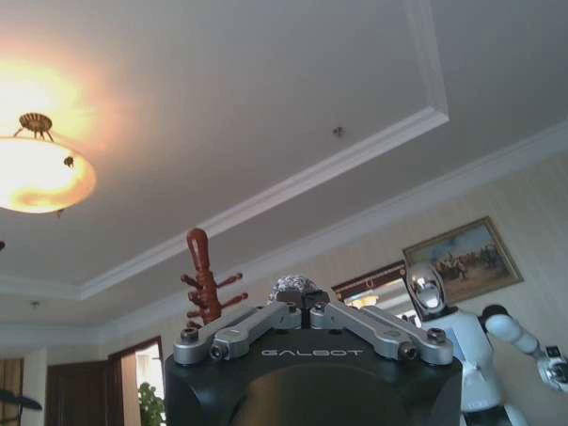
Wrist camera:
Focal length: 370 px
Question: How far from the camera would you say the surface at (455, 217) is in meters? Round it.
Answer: Measured from the camera, the surface at (455, 217) is 3.4 meters away.

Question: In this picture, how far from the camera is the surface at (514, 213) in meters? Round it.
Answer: The distance from the camera to the surface at (514, 213) comes out to 3.2 meters.

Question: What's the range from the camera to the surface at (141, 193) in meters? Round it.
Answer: The depth of the surface at (141, 193) is 2.8 meters.

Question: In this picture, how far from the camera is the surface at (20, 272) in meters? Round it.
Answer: The surface at (20, 272) has a depth from the camera of 3.4 meters.

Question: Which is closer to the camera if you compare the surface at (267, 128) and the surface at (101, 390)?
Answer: Comparing how far the surface at (267, 128) and the surface at (101, 390) are from the camera, the nearer is the surface at (267, 128).

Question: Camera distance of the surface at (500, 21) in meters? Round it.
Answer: From where the picture was taken, the surface at (500, 21) is about 2.0 meters away.

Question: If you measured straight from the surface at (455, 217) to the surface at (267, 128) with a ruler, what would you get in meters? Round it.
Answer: The vector from the surface at (455, 217) to the surface at (267, 128) has a length of 2.0 meters.

